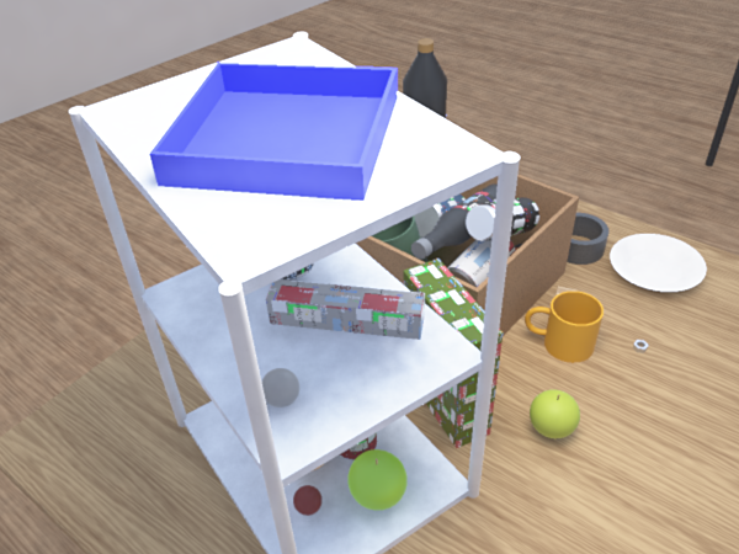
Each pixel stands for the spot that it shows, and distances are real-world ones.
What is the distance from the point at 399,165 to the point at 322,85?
0.154 meters

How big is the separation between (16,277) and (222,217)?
213.0 cm

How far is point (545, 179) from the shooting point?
2745 mm

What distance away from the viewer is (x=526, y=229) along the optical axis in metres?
1.223

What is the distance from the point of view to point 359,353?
0.838 meters

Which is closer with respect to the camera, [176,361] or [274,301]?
[274,301]

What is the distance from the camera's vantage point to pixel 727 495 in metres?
0.999

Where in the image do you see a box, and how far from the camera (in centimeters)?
(346, 308), 83.8 centimeters

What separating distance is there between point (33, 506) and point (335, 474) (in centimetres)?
111.9

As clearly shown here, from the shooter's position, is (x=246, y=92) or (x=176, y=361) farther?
(x=176, y=361)

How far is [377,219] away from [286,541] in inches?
15.20

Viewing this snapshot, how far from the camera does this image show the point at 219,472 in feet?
3.380

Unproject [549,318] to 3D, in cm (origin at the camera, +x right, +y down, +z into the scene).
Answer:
(28.8, 6.6, 117.2)

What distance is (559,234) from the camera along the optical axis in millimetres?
1241

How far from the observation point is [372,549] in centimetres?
93.5

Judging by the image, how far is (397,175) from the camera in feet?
2.094

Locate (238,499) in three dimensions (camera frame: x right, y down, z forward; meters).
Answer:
(-0.184, 0.311, 0.996)

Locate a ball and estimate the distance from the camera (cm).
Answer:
[280,387], 75.5 cm

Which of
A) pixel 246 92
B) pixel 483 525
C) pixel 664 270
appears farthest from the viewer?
pixel 664 270
